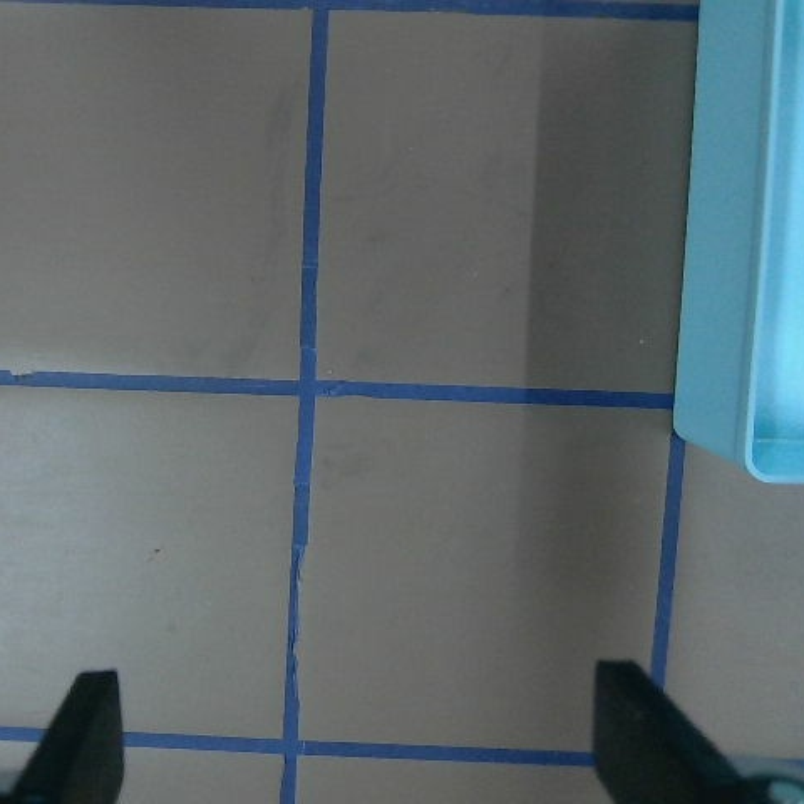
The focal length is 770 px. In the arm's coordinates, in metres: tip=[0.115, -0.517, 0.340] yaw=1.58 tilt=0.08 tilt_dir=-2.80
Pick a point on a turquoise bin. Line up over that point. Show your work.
Turquoise bin: pixel (751, 386)
Spot straight below the gripper: (329, 479)
Error right in the image: about 0.215 m
Error up in the image: about 0.059 m
Image right, in the arm's axes = (cos(yaw), sin(yaw)) = (cos(1.58), sin(1.58)) = (-0.009, 1.000)
Image up, in the arm's axes = (-sin(yaw), cos(yaw)) = (-1.000, -0.009)
Move = error right * image right + error up * image up = 0.215 * (-0.009, 1.000) + 0.059 * (-1.000, -0.009) = (-0.061, 0.214) m
Target = tip + move = (0.115, -0.517) + (-0.061, 0.214) = (0.054, -0.303) m
Distance to move = sqrt((-0.061)^2 + 0.214^2) = 0.223 m
Lined up before moving (within 0.02 m)? 0.223 >= 0.02, so no
